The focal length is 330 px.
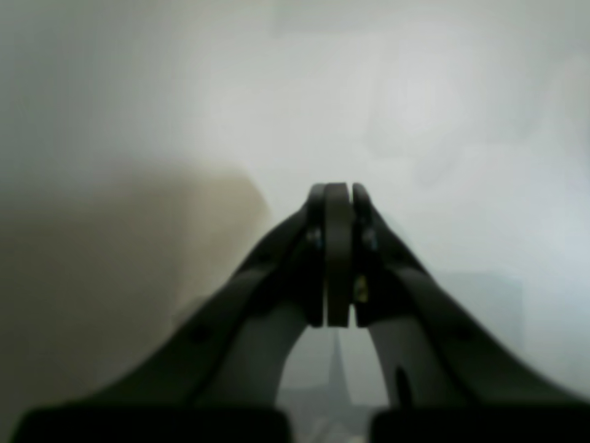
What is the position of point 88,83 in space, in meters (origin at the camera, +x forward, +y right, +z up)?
(0.164, -0.093, 0.063)

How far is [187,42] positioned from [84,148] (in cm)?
6.8

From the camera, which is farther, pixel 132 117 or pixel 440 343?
pixel 132 117

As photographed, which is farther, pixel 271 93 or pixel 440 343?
pixel 271 93

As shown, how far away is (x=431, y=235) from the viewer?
0.152m

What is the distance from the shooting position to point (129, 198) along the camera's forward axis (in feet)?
0.544

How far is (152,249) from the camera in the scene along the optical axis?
0.166 metres

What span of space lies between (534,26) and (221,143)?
151mm

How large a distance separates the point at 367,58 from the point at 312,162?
52 mm

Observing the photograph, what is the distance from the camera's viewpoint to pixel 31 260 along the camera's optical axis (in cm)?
17.2

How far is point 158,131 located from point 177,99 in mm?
17

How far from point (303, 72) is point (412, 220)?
0.084 metres

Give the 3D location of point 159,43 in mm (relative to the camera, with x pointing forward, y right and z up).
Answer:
(160, -60, 81)

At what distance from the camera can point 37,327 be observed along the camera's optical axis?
173 millimetres

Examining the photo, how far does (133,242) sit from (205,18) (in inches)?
4.23

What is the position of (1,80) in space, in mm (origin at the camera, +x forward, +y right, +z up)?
(167, -133, 64)

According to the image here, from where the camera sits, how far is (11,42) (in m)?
0.166

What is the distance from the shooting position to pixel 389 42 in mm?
145

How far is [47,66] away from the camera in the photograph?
0.165 metres

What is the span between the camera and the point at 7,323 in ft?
0.572
